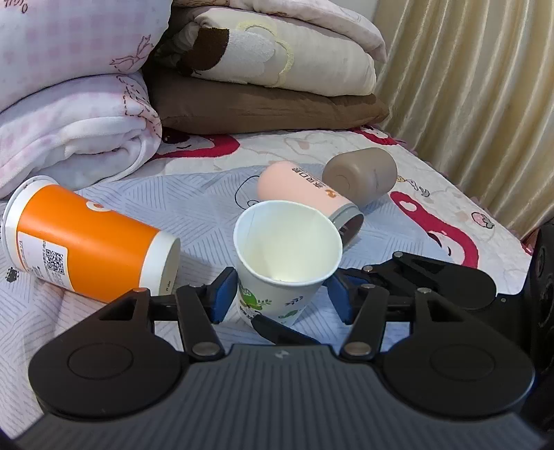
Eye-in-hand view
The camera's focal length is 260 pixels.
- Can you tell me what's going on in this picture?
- A black gripper holds a white, tapered cup-like object over a bed where other containers lie on their sides, with folded bedding and a curtain behind.
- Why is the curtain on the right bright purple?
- It isn't purple; it's beige.
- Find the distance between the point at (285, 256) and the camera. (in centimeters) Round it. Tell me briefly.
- The camera is 17 cm from the point at (285, 256).
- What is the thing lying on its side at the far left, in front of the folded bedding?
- An orange and white cup or container.
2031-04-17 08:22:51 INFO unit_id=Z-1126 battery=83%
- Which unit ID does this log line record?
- The log line records unit ID Z-1126.
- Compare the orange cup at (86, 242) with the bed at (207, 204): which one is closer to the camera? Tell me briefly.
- The orange cup is closest.
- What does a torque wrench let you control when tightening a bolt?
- How much twisting force is applied.
